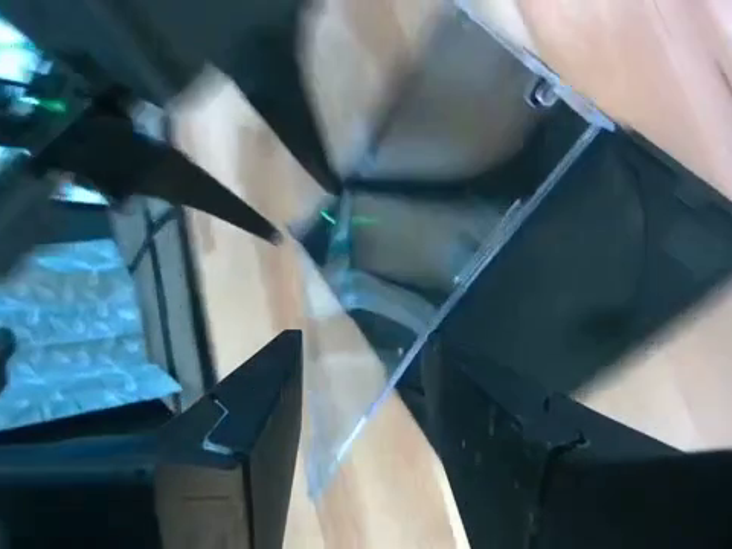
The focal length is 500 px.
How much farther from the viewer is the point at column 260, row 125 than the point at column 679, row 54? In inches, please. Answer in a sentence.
With the point at column 679, row 54 set to zero depth, the point at column 260, row 125 sits at 5.1 inches.
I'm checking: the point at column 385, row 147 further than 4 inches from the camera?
Yes.
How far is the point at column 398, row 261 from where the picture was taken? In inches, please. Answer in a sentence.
The point at column 398, row 261 sits 8.1 inches from the camera.
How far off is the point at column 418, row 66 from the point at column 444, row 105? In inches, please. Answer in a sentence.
The point at column 418, row 66 lies at a distance from the point at column 444, row 105 of about 0.9 inches.
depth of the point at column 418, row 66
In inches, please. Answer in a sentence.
The z-distance from the camera to the point at column 418, row 66 is 7.9 inches.
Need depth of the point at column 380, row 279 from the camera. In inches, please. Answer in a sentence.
From the viewpoint of this photo, the point at column 380, row 279 is 8.3 inches away.
